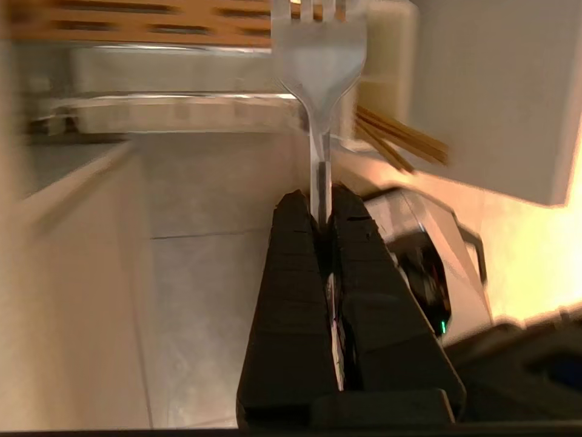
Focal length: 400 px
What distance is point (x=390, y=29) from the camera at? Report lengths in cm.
45.0

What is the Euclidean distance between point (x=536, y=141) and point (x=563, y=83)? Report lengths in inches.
1.9

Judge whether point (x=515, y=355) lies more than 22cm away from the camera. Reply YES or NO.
YES.

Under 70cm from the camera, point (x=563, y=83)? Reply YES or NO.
YES.

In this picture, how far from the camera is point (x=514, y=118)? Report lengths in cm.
34.4

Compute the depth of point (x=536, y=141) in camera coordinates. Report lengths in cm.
32.7

